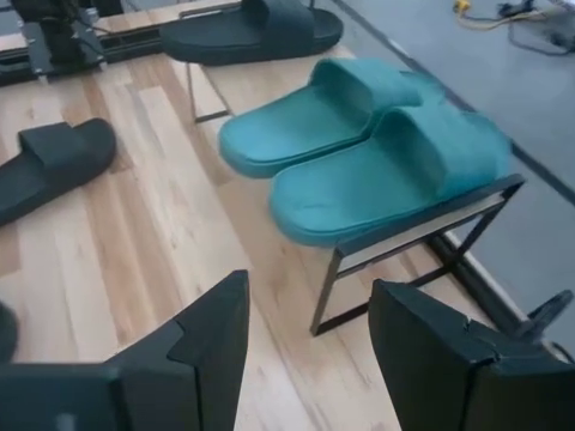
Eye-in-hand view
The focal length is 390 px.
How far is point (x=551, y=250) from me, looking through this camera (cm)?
159.6
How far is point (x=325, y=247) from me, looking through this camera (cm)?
32.9
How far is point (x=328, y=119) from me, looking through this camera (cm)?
40.9
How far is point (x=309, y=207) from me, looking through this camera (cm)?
33.8
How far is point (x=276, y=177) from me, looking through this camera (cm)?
34.4
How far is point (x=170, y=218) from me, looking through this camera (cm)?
52.8
